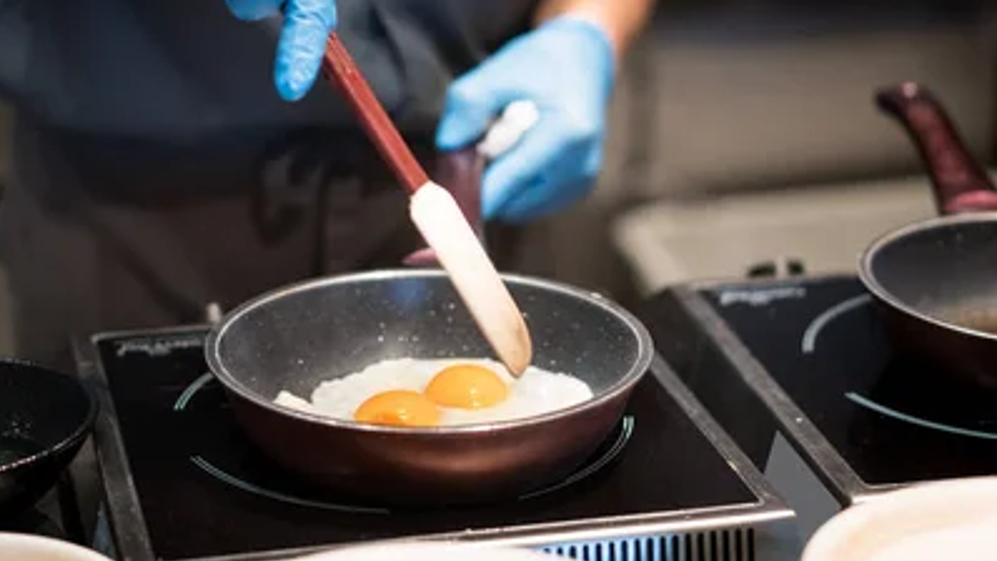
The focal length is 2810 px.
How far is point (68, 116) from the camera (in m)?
1.655
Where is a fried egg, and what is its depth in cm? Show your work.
Pixel: (439, 394)
Endpoints: (276, 399), (592, 391)
Apparent size = sqrt((592 - 276)^2 + (399 - 391)^2) = 316 px
True size: about 15.1 cm
Distance = focal length * true size / apparent size = 2810 * 15.1 / 316 = 134.3 cm
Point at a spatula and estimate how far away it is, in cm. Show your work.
Pixel: (437, 219)
Endpoints: (329, 36), (527, 366)
Apparent size = sqrt((527 - 329)^2 + (366 - 36)^2) = 385 px
True size: about 18.0 cm
Distance = focal length * true size / apparent size = 2810 * 18.0 / 385 = 131.4 cm
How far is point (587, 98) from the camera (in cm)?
159.3
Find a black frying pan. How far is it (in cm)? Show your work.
Pixel: (422, 331)
Endpoints: (211, 366), (642, 376)
Apparent size = sqrt((642 - 211)^2 + (376 - 366)^2) = 431 px
True size: about 20.8 cm
Distance = focal length * true size / apparent size = 2810 * 20.8 / 431 = 135.6 cm
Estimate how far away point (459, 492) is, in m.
1.232
